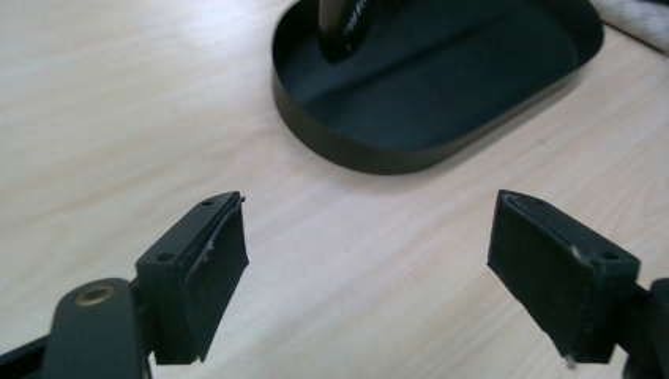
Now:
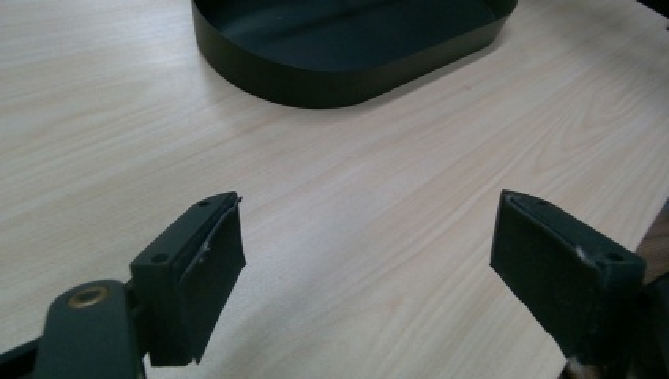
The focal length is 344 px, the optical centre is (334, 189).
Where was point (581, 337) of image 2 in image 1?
on the gripper
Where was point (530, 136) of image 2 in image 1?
[607, 200]
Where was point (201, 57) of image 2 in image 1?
[279, 118]
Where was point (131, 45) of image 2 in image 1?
[215, 107]
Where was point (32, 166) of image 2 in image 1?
[144, 245]
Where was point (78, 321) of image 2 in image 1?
on the gripper
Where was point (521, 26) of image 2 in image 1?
[604, 56]
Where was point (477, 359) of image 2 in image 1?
out of view
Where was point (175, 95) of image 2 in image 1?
[259, 164]
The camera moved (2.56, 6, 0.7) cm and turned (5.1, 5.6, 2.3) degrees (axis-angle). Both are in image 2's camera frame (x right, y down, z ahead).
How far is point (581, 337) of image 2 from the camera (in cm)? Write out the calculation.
In image 1: it moves with the camera, so can't triangulate
Depth by eye ≈ 6.8 cm
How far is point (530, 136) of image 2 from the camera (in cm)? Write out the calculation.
In image 1: (607, 200)
Lens distortion: small
Corrected for the turn = (607, 200) rotated by (-5.1, -5.6, -2.3) degrees = (558, 219)
Shift in y = 219 - 136 = 83 px
Pixels from centre = 219 - 189 = 30 px
Depth = (focal length × move down - pixels from centre × move ahead) / shift = (344 × 6 - 30 × 0.7) / 83 = (2064 - 21) / 83 = 2043 / 83 = 24.6 cm
